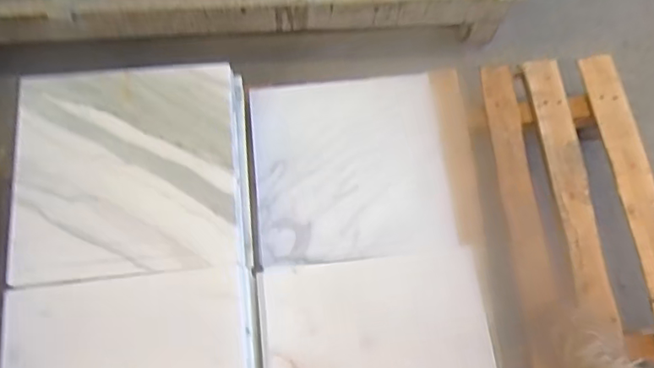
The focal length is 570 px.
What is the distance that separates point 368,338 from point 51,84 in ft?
1.863

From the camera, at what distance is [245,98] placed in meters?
0.886

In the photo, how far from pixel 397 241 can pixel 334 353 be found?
0.640ft

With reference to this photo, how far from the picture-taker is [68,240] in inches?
29.00

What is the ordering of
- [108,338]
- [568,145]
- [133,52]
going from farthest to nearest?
1. [133,52]
2. [568,145]
3. [108,338]

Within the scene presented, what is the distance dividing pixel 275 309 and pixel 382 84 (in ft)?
1.290

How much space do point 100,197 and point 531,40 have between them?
0.852 meters

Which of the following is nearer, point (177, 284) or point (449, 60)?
point (177, 284)

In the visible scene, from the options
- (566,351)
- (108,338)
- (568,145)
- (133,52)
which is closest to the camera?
(108,338)

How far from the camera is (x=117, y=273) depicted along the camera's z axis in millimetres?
735

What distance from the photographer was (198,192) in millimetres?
768

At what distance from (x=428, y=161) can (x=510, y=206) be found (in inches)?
5.75

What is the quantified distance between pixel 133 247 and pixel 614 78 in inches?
32.03

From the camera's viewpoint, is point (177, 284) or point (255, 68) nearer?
point (177, 284)

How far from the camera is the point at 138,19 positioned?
963mm

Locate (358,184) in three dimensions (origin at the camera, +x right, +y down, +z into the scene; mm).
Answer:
(49, 1, 877)

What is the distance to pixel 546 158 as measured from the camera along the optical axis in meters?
0.933

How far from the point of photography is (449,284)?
77.1cm

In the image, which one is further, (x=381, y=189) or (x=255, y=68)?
(x=255, y=68)

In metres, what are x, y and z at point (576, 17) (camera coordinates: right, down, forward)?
(0.499, -0.333, 1.139)

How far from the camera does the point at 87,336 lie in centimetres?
70.8

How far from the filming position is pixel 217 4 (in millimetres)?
947

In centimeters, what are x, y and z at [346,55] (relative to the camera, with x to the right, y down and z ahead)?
(3.7, -25.3, 111.9)
